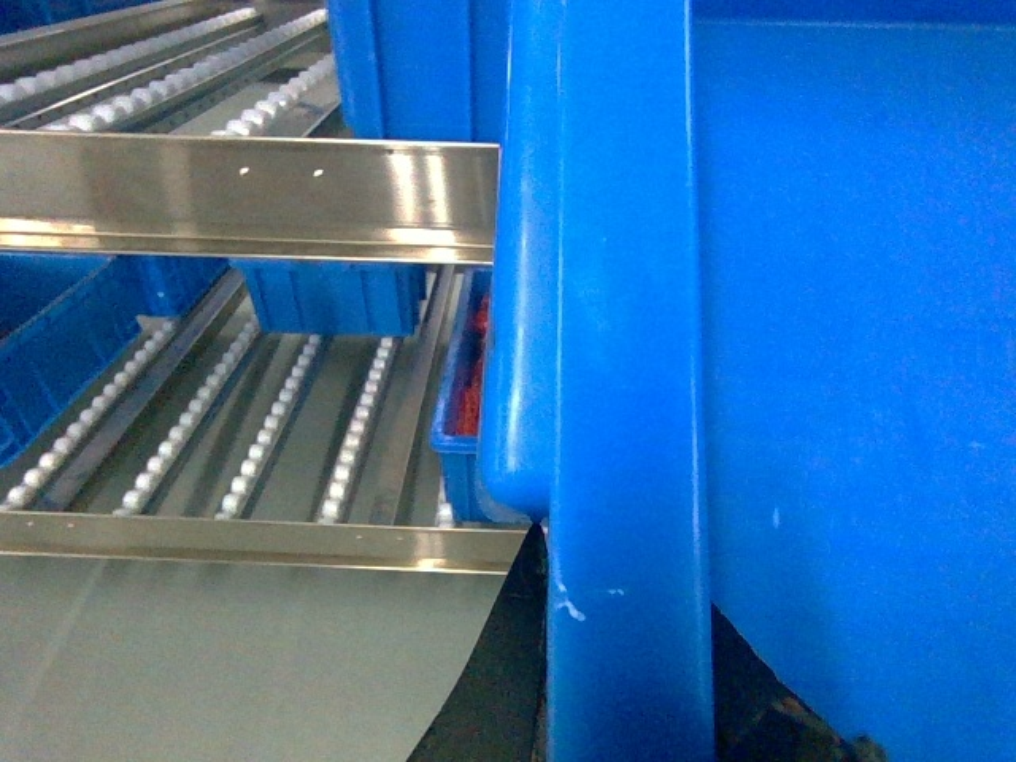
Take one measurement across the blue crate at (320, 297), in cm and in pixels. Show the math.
True size: about 31.9 cm
Endpoints: (251, 295), (418, 302)
Size in pixels = sqrt((418 - 251)^2 + (302 - 295)^2) = 167 px
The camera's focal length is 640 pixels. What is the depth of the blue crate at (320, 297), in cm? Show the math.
Distance = focal length * true size / size in pixels = 640 * 31.9 / 167 = 122.3 cm
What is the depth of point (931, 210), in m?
0.237
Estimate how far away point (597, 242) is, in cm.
6.7
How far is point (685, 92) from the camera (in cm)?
7.2
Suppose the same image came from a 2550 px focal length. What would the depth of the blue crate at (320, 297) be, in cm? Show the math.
Distance = focal length * true size / size in pixels = 2550 * 31.9 / 167 = 487.1 cm
